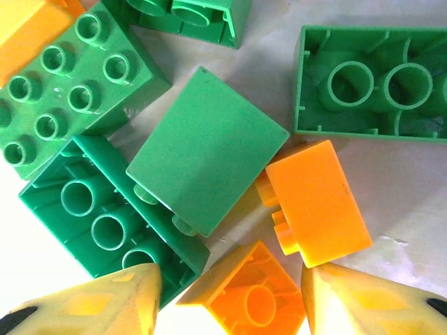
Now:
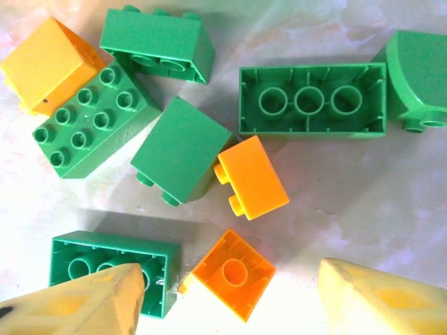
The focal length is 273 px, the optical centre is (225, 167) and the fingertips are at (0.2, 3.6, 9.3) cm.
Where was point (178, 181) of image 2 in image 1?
[200, 204]
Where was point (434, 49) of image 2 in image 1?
out of view
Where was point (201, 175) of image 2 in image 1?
[237, 197]
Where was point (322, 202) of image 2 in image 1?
[391, 226]
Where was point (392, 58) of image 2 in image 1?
out of view
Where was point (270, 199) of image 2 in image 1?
[344, 240]
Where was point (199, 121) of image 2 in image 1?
[236, 111]
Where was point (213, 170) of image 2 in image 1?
[254, 186]
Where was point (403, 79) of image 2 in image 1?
out of view
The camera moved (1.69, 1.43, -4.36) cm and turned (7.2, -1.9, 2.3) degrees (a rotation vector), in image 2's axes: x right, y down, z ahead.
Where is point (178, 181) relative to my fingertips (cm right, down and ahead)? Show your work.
Same point in image 1: (200, 204)
Lens distortion: small
Without the rotation = (200, 204) rotated by (-7.2, 1.9, -2.3) degrees = (211, 240)
Shift in y = 240 - 181 = 59 px
Pixels from centre = 240 - 167 = 73 px
Depth = (focal length * move down - pixels from centre * move ahead) / shift = (273 * 1.43 - 73 * (-4.36)) / 59 = (390.39 - (-318.28)) / 59 = 708.67 / 59 = 12.0 cm
Right of the camera = (x - centre x) * depth / focal length = (178 - 225) * 12.0 / 273 = -2.1 cm
Down from the camera = (y - centre y) * depth / focal length = (181 - 167) * 12.0 / 273 = 0.6 cm
From the fingertips = (right, down, depth) - fingertips = (-2.1, 0.6, 12.0) - (0.2, 3.6, 9.3) = (-2.3, -3.0, 2.7) cm
Between the fingers? no
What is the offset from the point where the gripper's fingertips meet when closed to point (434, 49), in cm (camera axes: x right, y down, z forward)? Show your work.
Same point in image 1: out of view, so can't triangulate
Estimated depth: about 10.5 cm
Right of the camera: about 8.2 cm
Down from the camera: about -4.6 cm
From the fingertips = (right, down, depth) - fingertips = (8.2, -4.6, 10.5) - (0.2, 3.6, 9.3) = (8.0, -8.2, 1.2) cm
Between the fingers? no
